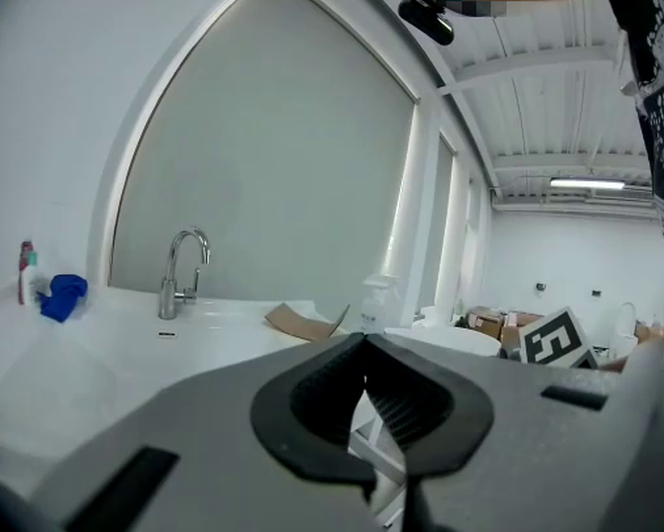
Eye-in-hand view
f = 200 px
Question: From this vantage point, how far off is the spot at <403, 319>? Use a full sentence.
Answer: In camera coordinates, the spot at <403, 319> has a depth of 1.45 meters.

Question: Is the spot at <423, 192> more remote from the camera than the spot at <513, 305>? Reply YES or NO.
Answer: NO.

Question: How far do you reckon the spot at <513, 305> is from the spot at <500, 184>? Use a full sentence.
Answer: The direct distance between the spot at <513, 305> and the spot at <500, 184> works out to 2.32 meters.

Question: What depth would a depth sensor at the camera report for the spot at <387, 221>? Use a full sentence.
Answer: The depth of the spot at <387, 221> is 1.41 meters.

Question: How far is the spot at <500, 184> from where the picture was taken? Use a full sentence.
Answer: Measured from the camera, the spot at <500, 184> is 2.67 meters away.

